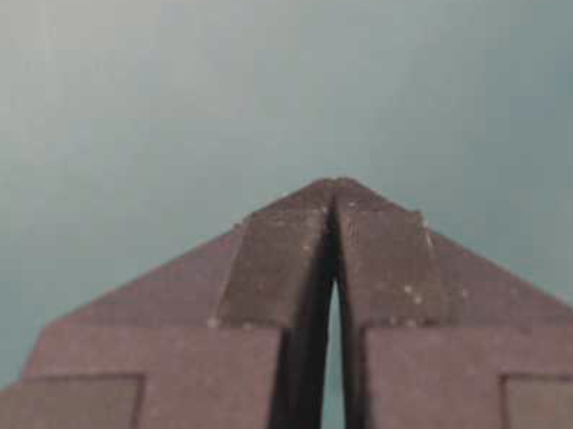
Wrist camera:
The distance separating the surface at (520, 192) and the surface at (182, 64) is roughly 3.9 in.
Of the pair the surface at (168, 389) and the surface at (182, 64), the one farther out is the surface at (182, 64).
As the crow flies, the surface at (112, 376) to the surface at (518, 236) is 6.6 in.
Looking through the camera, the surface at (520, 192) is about 9.4 in away.
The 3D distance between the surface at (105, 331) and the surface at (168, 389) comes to 0.4 in.
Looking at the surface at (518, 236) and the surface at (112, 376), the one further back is the surface at (518, 236).
